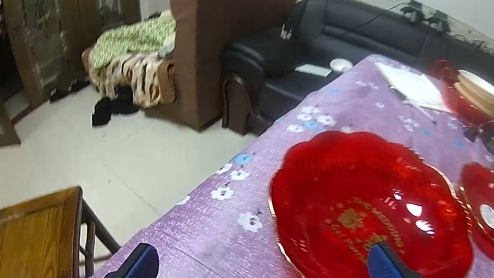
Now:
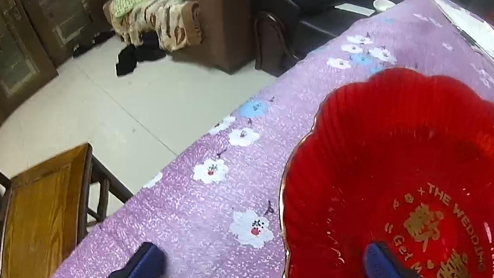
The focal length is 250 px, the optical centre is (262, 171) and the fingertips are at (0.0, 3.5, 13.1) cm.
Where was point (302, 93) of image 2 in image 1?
[272, 148]
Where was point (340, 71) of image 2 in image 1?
[296, 134]
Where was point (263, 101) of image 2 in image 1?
[248, 154]
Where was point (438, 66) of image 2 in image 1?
[369, 122]
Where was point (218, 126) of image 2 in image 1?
[221, 170]
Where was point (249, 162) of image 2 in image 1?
[244, 188]
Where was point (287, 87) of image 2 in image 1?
[263, 145]
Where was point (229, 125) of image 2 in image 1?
[229, 168]
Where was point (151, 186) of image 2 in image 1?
[182, 203]
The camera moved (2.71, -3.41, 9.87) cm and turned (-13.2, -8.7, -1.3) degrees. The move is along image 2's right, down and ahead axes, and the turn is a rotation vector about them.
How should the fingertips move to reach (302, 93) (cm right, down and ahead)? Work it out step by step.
Same point in image 1: (272, 148)
Lens distortion: small
Without the rotation = (272, 148) rotated by (13.2, 8.7, 1.3) degrees = (313, 87)
Disparity in x = 313 − 302 = 11 px
Pixels from centre = 313 − 262 = 51 px
Depth = (focal length × move right − pixels from centre × move ahead) ÷ disparity = (250 × 2.71 − 51 × 9.87) ÷ 11 = (677.5 − 503.37) ÷ 11 = 174.13 ÷ 11 = 15.8 cm
Right of the camera ≈ 2.7 cm
Down from the camera ≈ -5.2 cm
From the fingertips = (right, down, depth) − fingertips = (2.7, -5.2, 15.8) − (0.0, 3.5, 13.1) = (2.7, -8.7, 2.7) cm
Would closing now pinch that exact spot? no
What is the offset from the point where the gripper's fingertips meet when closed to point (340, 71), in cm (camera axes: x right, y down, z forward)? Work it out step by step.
Same point in image 1: (296, 134)
Lens distortion: too large to triangulate
Estimated depth ≈ 18.0 cm
Right of the camera ≈ 6.2 cm
Down from the camera ≈ -8.0 cm
From the fingertips = (right, down, depth) − fingertips = (6.2, -8.0, 18.0) − (0.0, 3.5, 13.1) = (6.2, -11.5, 4.9) cm
Would closing now pinch that exact spot? no
